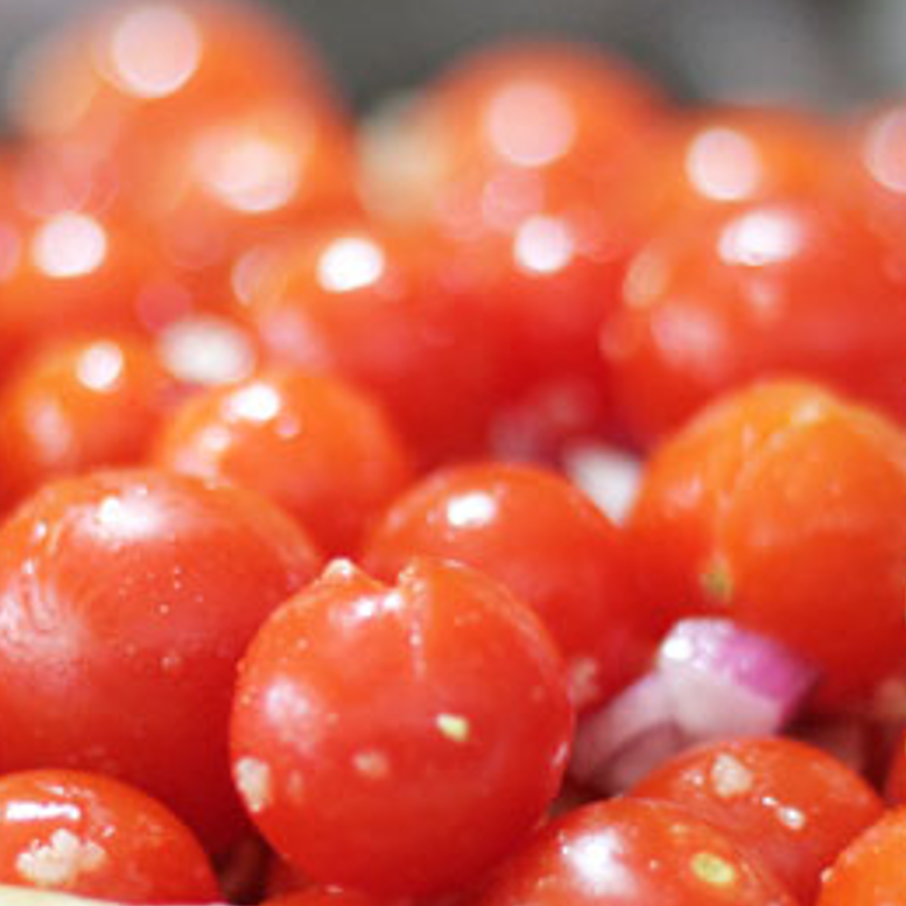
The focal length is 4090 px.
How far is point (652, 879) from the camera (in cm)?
28.5
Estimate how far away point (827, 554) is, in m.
0.310
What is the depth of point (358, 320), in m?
0.350
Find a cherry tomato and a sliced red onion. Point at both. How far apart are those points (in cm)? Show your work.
Cherry tomato: at (127, 631), depth ~ 30.2 cm
Sliced red onion: at (690, 701), depth ~ 31.1 cm
Gap across the image ~ 4.3 cm
Depth gap = 31.1 - 30.2 = 0.9 cm
Straight-line distance = sqrt(gap across the image**2 + depth gap**2) = sqrt(4.3**2 + 0.9**2) = 4.4 cm
